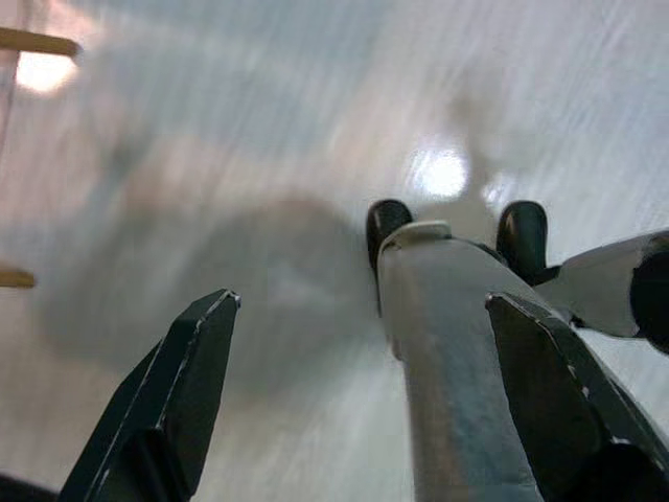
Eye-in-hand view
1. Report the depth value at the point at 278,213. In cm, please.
~58.4cm
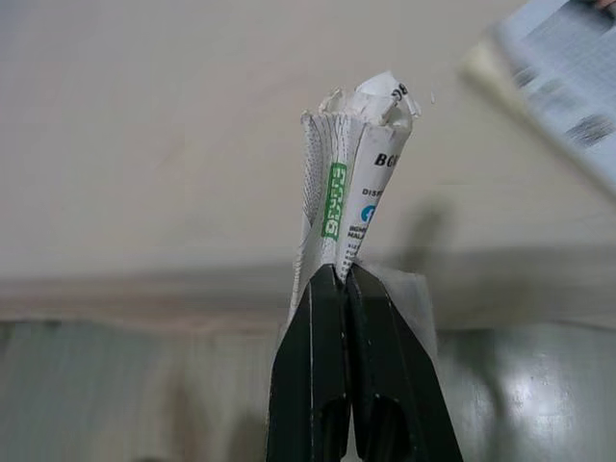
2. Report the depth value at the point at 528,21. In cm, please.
~22.3cm
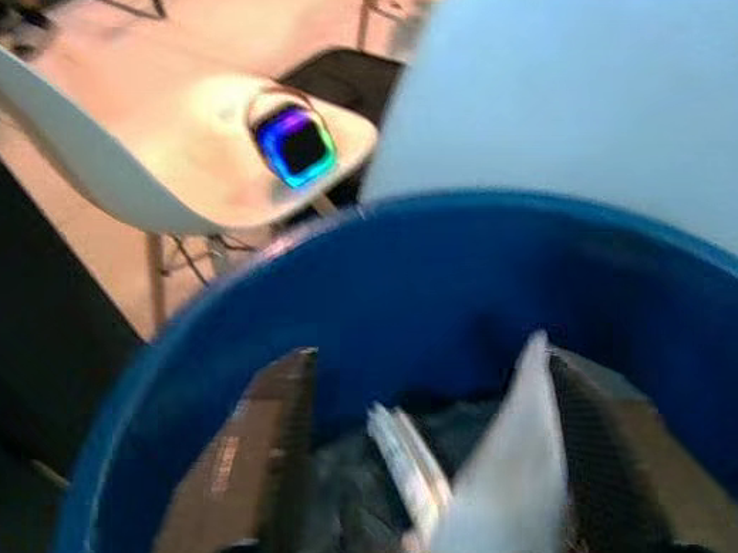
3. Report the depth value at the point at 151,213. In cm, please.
~67.0cm
